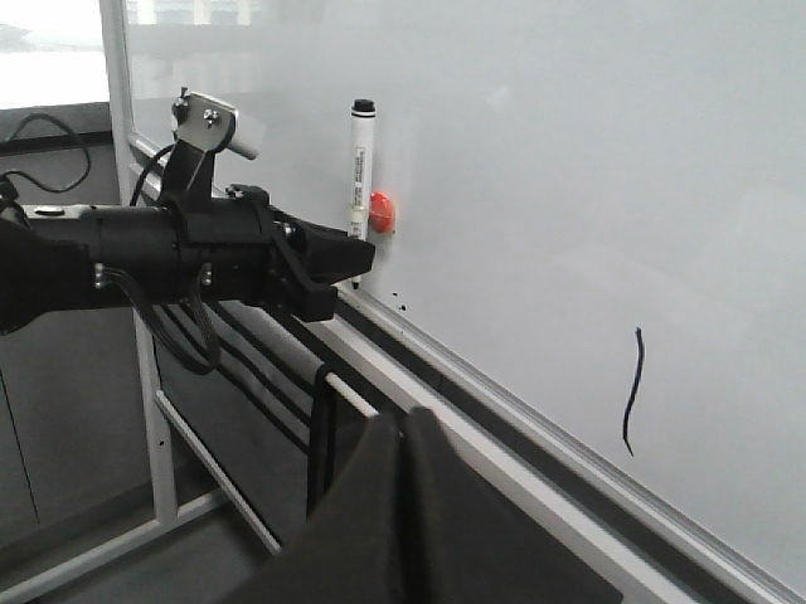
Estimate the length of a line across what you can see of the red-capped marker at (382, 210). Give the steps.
Physical size ≈ 2.8 cm
Edges: (382, 193), (382, 233)
Size in the image = 233 - 193 = 40 px
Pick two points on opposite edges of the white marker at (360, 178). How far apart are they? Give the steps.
Physical size ≈ 9.3 cm
Edges: (359, 238), (363, 100)
Size in the image = √((363 - 359)² + (238 - 100)²) = 138 px
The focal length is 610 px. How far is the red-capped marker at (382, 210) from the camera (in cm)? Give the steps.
Distance from the camera = focal length × physical size / size in the image = 610 × 2.8 / 40 = 42.7 cm
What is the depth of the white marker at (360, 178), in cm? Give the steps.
Distance from the camera = focal length × physical size / size in the image = 610 × 9.3 / 138 = 41.1 cm
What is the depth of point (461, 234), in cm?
38.2
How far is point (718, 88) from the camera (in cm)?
25.3
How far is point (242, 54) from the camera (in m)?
0.51
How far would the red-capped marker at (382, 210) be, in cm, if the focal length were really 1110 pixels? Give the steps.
Distance from the camera = focal length × physical size / size in the image = 1110 × 2.8 / 40 = 77.7 cm
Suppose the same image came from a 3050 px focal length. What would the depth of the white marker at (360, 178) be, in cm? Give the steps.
Distance from the camera = focal length × physical size / size in the image = 3050 × 9.3 / 138 = 205.5 cm
